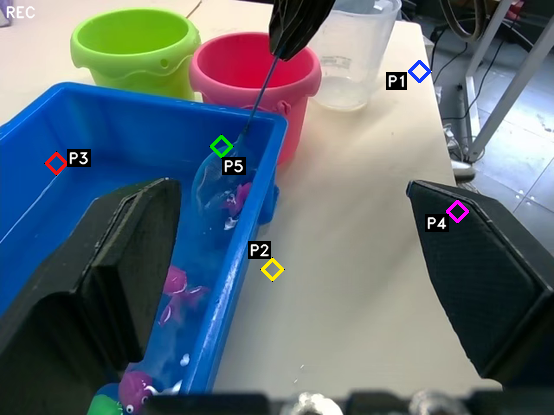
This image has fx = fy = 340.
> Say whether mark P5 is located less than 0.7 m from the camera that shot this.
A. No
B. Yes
B.
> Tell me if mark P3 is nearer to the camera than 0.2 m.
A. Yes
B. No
B.
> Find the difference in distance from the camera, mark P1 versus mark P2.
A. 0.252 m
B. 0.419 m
A.
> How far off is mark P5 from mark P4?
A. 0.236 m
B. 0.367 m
A.
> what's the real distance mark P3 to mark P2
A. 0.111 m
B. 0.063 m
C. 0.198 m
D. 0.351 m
C.
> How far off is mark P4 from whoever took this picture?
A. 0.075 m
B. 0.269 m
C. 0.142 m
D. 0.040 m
A.
